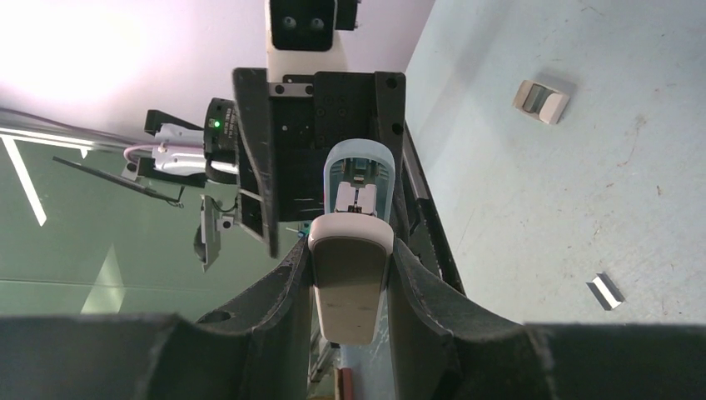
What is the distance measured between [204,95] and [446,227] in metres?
0.641

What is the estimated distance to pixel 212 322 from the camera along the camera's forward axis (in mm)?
64

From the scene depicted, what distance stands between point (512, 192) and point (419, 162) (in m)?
0.256

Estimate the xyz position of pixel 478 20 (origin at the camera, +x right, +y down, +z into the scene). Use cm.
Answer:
(17.6, -25.9, 51.5)

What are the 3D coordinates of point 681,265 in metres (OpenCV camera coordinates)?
(0.215, 0.043, 0.235)

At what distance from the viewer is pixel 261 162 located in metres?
0.195

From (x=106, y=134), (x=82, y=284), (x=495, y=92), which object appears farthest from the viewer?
(x=82, y=284)

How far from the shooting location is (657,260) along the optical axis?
0.249m

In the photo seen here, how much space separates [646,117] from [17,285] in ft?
6.246

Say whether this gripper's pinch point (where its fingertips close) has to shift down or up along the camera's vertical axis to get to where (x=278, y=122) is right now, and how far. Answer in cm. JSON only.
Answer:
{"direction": "up", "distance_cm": 6.7}

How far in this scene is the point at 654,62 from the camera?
269 mm

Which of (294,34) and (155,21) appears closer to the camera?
(294,34)

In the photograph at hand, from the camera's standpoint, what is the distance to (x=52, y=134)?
85.2 cm

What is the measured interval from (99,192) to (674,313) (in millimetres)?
1513

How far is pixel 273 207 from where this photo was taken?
0.591 ft

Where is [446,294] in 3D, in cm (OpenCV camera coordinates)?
(2.1, 2.2, 8.5)

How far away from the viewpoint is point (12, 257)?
128.2cm

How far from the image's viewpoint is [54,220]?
1.245 meters

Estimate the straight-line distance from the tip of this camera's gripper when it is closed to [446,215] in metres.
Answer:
0.400

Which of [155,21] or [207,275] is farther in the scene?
[207,275]

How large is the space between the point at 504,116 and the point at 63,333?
462 mm

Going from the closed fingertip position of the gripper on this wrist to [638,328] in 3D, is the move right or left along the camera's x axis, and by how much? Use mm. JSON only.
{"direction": "right", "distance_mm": 28}

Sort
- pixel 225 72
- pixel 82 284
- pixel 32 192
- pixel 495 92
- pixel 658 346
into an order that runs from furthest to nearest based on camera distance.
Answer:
pixel 82 284, pixel 32 192, pixel 225 72, pixel 495 92, pixel 658 346

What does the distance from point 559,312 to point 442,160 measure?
0.294 meters

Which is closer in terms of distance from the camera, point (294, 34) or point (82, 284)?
point (294, 34)

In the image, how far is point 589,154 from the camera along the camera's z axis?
1.022ft

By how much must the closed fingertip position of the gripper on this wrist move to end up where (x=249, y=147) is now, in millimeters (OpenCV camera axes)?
(-58, -47, 53)
